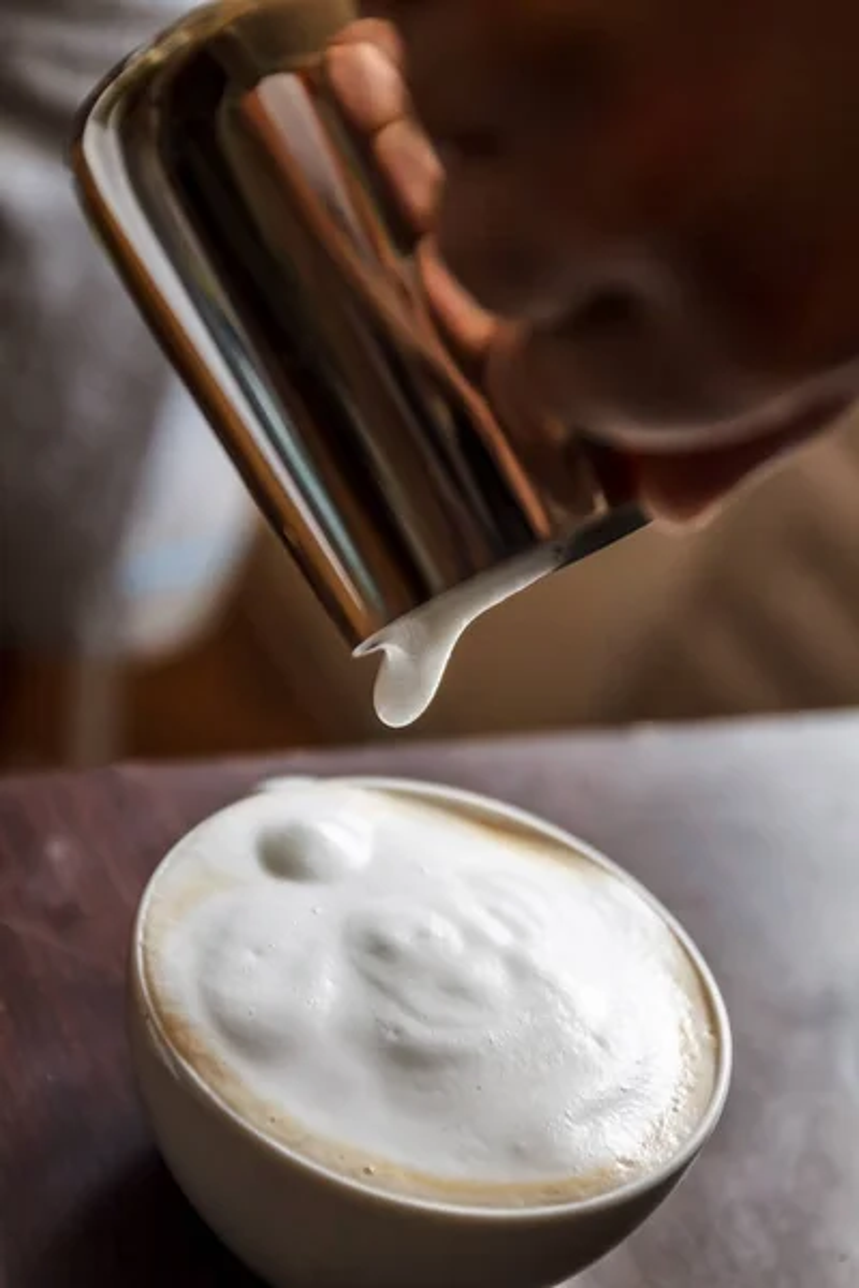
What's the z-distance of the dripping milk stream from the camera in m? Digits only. 0.440
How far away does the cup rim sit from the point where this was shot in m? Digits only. 0.420
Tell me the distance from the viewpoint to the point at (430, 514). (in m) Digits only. 0.409
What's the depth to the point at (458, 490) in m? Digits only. 0.407
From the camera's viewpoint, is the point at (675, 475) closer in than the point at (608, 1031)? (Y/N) Y
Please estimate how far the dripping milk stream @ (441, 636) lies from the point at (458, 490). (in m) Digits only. 0.039
